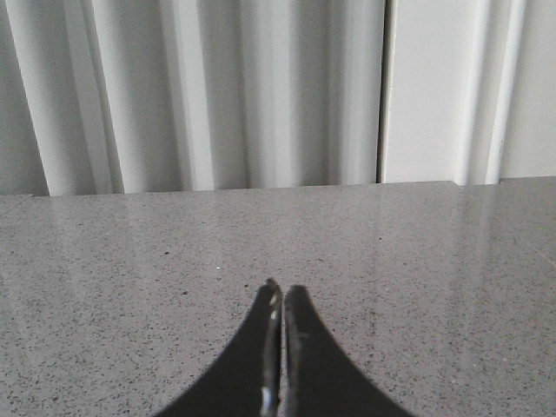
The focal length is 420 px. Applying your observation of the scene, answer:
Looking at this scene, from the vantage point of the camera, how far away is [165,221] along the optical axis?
1.925ft

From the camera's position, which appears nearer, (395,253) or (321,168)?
(395,253)

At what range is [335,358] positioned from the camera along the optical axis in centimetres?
7.9

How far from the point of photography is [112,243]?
0.526 m

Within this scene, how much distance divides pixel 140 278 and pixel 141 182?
0.290m

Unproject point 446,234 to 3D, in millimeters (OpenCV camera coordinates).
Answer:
(201, 42, 518)

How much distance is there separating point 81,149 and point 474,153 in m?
0.631

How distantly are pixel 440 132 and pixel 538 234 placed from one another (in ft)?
0.715

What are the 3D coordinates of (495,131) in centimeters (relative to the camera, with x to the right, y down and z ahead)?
(32.4, -10.2, 64.7)

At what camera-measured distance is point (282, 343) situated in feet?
0.639

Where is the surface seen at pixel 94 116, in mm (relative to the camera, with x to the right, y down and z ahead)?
(-298, -131, 683)

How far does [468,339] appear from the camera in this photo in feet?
1.124

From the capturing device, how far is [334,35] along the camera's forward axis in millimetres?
623

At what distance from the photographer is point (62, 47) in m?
0.642

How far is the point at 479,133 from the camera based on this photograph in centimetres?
65.2

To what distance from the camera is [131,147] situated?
0.679 m

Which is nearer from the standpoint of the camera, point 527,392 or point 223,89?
point 527,392

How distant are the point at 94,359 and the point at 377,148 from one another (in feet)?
1.674

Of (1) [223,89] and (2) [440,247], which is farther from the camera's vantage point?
(1) [223,89]

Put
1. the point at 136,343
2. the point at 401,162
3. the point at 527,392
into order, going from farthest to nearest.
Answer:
the point at 401,162
the point at 136,343
the point at 527,392

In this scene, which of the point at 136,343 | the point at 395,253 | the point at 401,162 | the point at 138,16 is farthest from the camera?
the point at 401,162

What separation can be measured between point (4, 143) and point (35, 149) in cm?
5.1

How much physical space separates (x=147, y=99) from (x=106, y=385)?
46.3 centimetres
